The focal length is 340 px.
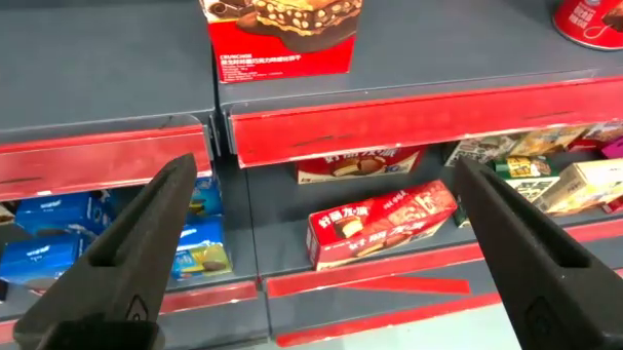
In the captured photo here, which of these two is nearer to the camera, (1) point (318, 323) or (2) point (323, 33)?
(2) point (323, 33)

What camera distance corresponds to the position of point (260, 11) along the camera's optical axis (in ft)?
0.619

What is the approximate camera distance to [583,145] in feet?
2.145

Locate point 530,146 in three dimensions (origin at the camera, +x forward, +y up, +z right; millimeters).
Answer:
(609, 52, 395)

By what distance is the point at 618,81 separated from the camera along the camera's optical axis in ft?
0.855

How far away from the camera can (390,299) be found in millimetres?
887

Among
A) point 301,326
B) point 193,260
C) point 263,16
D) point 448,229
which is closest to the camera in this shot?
point 263,16

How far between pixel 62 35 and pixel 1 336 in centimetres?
50.2

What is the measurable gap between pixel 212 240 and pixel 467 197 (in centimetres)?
37.5

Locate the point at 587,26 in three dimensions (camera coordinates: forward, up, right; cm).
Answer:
(25.8, 11.4, 21.0)

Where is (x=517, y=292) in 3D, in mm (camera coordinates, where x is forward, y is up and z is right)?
(88, -31, 54)

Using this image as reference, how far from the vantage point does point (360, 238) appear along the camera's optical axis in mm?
481

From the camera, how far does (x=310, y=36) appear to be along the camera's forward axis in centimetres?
20.8

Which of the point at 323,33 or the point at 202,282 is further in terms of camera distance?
the point at 202,282

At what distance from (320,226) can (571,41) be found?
1.105 ft

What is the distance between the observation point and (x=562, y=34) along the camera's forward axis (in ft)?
0.897

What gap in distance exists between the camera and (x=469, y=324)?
1024 mm

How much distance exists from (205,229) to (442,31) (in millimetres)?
354

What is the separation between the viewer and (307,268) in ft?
1.774

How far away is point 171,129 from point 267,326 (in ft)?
2.445

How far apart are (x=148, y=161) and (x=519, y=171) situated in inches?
19.77

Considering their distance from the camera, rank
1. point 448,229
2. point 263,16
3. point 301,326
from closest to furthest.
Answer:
point 263,16, point 448,229, point 301,326
